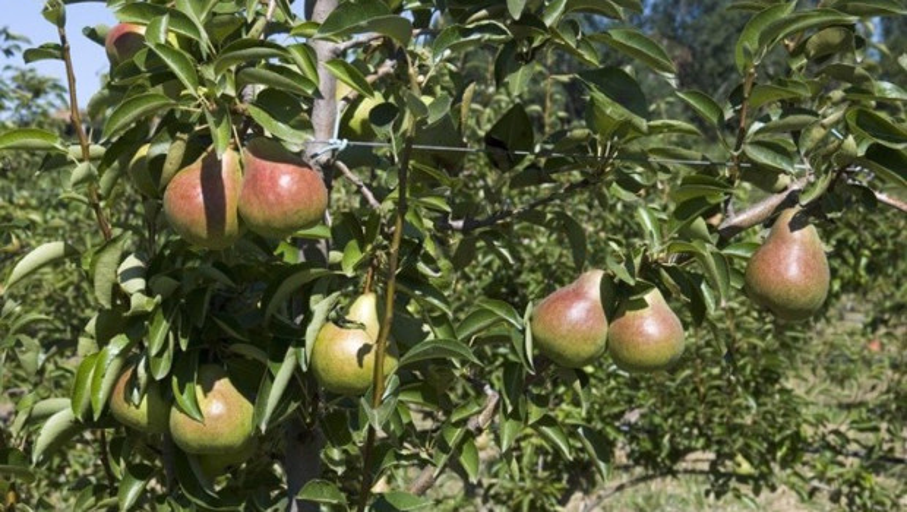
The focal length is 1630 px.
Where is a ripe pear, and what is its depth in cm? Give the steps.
Pixel: (789, 269)
Edges: (786, 319), (793, 208)
Size in the image = √((793 − 786)² + (319 − 208)²) = 111 px
Real size ≈ 10.0 cm
Distance = focal length × real size ÷ size in the image = 1630 × 10.0 ÷ 111 = 146.8 cm
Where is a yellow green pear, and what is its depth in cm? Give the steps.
Pixel: (350, 350)
Edges: (332, 391), (373, 293)
Size in the image = √((373 − 332)² + (391 − 293)²) = 106 px
Real size ≈ 9.1 cm
Distance = focal length × real size ÷ size in the image = 1630 × 9.1 ÷ 106 = 139.9 cm
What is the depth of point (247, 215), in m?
1.332
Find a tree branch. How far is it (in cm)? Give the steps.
Pixel: (82, 133)
Edges: (59, 27), (104, 239)
Size in the image = √((104 − 59)² + (239 − 27)²) = 217 px
Real size ≈ 20.3 cm
Distance = focal length × real size ÷ size in the image = 1630 × 20.3 ÷ 217 = 152.5 cm
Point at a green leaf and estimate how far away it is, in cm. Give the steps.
Pixel: (802, 24)
Edges: (759, 35), (857, 18)
Size in the image = √((857 − 759)² + (35 − 18)²) = 99 px
Real size ≈ 8.7 cm
Distance = focal length × real size ÷ size in the image = 1630 × 8.7 ÷ 99 = 143.2 cm
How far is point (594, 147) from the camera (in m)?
1.565
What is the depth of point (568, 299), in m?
1.467
